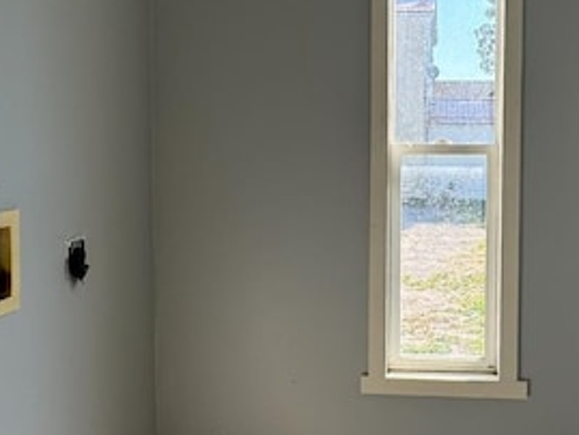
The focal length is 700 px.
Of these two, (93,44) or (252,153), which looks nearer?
(93,44)

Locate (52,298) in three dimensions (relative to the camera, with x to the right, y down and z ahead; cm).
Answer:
(-59, 20, 193)

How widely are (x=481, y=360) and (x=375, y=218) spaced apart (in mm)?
638

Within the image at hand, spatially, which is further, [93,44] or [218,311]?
[218,311]

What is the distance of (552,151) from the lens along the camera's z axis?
226 centimetres

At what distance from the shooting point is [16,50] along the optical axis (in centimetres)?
171

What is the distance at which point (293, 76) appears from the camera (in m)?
2.40

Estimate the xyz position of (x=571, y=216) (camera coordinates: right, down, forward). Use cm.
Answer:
(95, 0, 227)

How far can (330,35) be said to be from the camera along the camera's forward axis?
236 centimetres

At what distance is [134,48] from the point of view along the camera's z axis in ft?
7.72

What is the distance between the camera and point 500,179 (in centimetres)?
233

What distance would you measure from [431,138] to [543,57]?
1.55ft

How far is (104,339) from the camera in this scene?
7.34ft

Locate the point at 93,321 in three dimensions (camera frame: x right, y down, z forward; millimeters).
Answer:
(-546, 291, 2164)

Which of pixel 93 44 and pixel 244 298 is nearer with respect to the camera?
pixel 93 44

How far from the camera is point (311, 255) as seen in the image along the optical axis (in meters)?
2.47

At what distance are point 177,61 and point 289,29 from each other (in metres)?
0.40

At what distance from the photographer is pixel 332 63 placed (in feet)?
7.78

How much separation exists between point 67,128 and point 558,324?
1.65 m

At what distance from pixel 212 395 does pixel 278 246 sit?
1.88ft

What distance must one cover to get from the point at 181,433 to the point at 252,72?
50.8 inches
